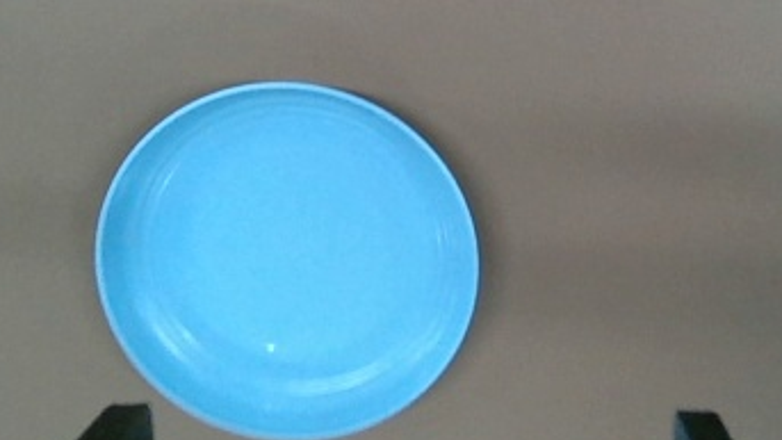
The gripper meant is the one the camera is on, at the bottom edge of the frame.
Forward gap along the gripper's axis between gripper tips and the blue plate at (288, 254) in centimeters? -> 31.3
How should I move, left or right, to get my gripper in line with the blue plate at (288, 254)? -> left
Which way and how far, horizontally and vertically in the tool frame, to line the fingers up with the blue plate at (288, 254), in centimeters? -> left: 9.0 and down: 5.5
